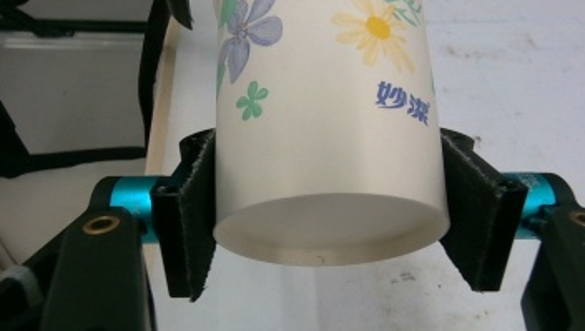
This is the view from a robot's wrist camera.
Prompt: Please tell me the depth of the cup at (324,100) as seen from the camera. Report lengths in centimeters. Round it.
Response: 8 cm

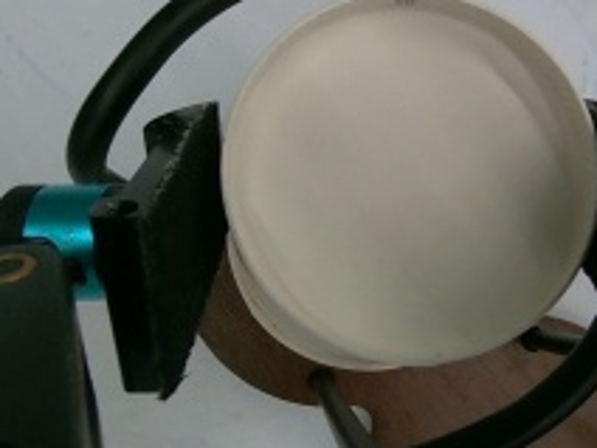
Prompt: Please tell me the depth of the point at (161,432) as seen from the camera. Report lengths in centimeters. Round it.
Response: 22 cm

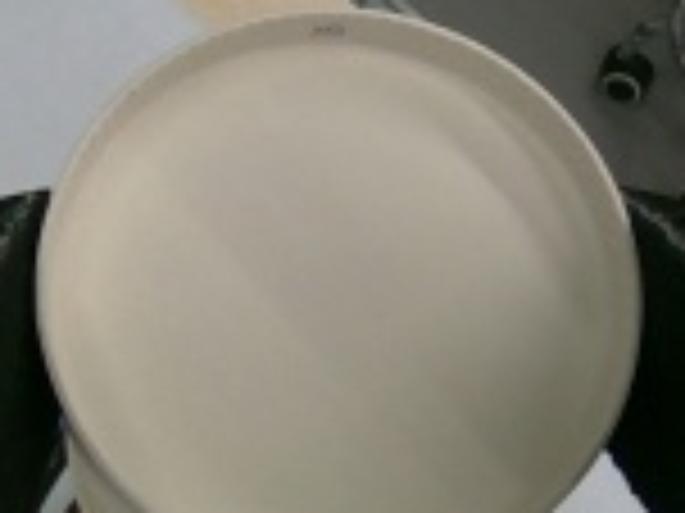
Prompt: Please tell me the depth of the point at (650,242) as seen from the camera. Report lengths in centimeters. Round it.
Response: 10 cm

